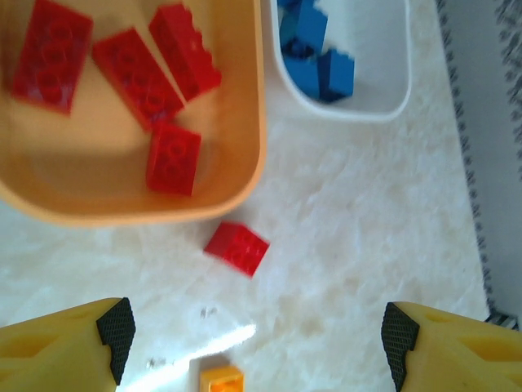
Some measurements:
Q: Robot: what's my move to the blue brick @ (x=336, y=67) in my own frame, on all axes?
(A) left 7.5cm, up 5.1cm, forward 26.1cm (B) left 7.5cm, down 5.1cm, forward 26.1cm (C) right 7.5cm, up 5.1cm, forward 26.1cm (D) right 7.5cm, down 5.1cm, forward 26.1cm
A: (C)
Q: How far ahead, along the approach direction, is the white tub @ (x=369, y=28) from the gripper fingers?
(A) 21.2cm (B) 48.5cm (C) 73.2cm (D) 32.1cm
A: (D)
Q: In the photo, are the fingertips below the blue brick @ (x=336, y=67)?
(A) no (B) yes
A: (B)
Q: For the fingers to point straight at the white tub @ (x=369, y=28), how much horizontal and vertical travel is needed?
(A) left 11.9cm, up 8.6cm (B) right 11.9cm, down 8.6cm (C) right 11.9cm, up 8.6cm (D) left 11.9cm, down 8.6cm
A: (C)
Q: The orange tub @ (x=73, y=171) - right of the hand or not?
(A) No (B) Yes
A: (A)
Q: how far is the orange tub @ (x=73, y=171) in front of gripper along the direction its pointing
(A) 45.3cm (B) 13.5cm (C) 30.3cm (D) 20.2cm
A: (B)
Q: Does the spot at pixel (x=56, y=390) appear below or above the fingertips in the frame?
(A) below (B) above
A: (A)
